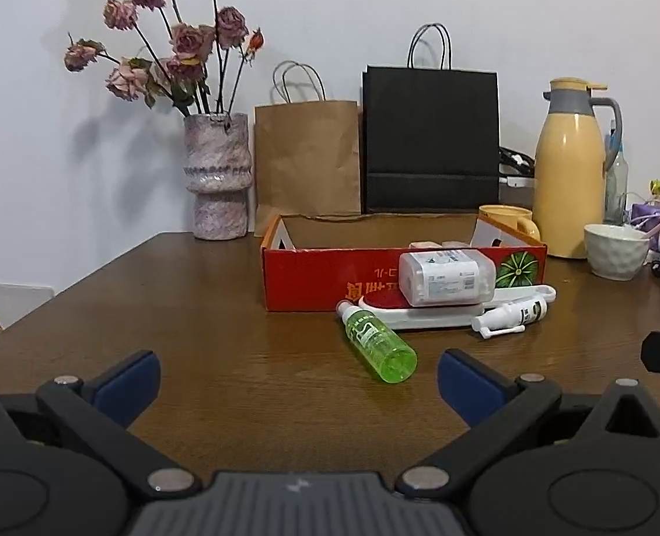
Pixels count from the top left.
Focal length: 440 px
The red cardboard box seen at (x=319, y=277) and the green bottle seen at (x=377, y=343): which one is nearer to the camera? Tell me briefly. the green bottle
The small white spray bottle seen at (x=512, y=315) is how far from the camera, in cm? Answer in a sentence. It's 40.6 cm away.
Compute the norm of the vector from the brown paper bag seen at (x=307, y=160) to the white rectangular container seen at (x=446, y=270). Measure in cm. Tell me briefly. Roughly 48.4 cm in a straight line.
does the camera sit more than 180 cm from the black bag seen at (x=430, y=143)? No.
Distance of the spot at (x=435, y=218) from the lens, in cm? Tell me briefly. Roughly 68.1 cm from the viewpoint.
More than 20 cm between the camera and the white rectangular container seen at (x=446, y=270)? Yes.
